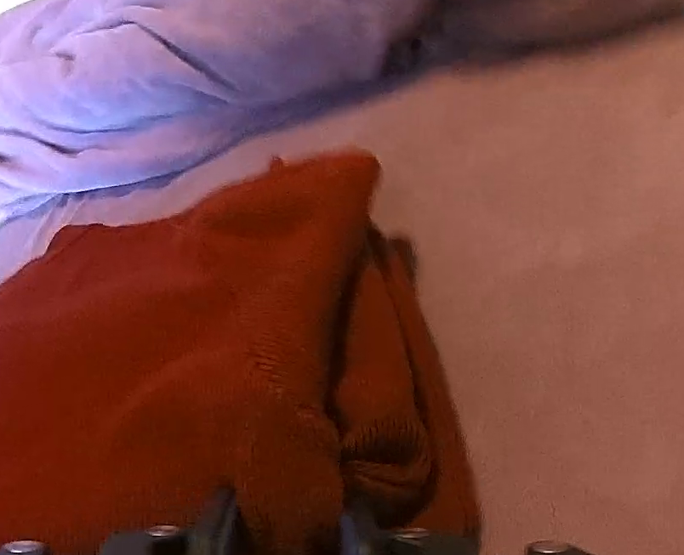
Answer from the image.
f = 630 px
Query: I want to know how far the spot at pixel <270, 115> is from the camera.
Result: It's 18.9 inches away.
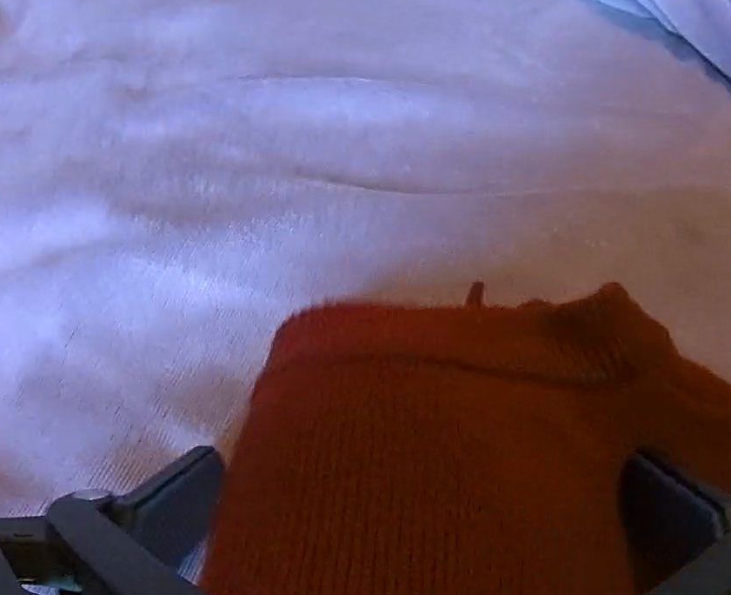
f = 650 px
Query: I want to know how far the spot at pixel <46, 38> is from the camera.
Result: It's 10.2 inches away.
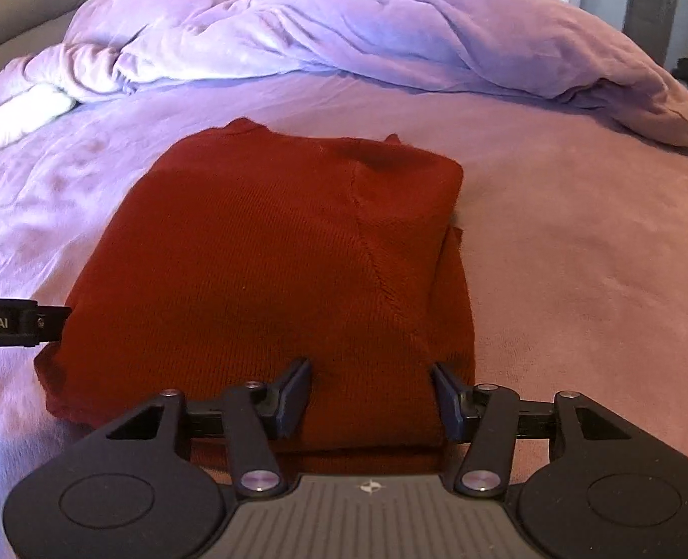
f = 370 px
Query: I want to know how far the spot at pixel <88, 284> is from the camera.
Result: It's 6.6 inches away.
